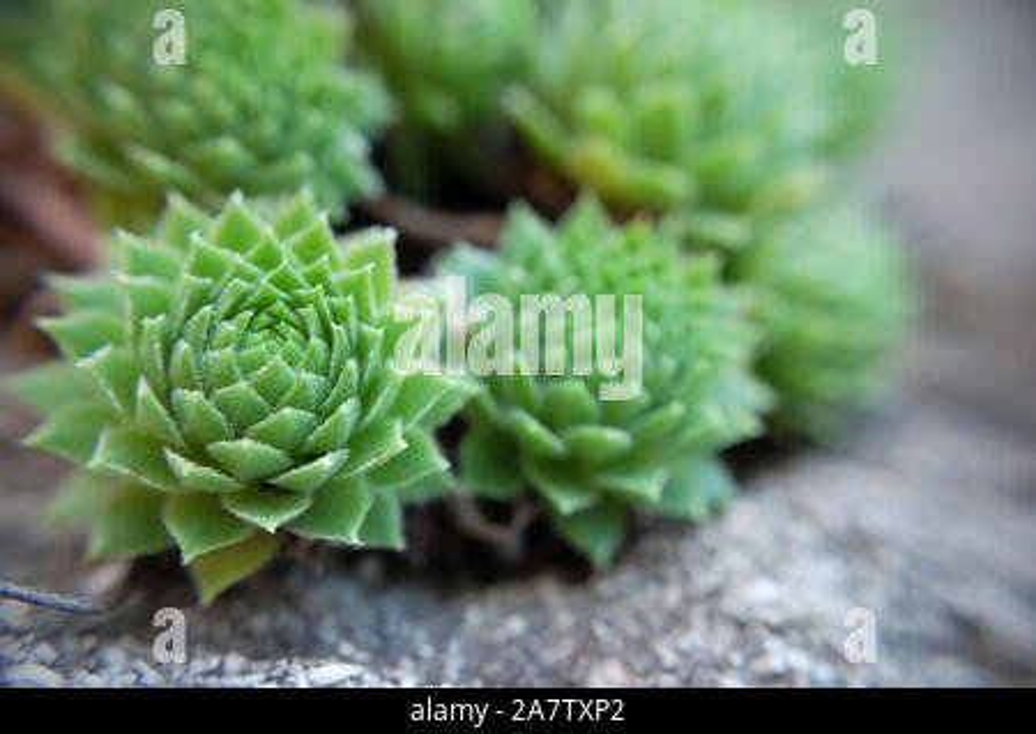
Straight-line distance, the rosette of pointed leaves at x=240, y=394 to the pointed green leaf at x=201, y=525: 0.018 meters.
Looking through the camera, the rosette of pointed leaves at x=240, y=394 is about 0.151 meters away.
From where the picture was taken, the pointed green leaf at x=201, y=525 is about 0.157 meters away.
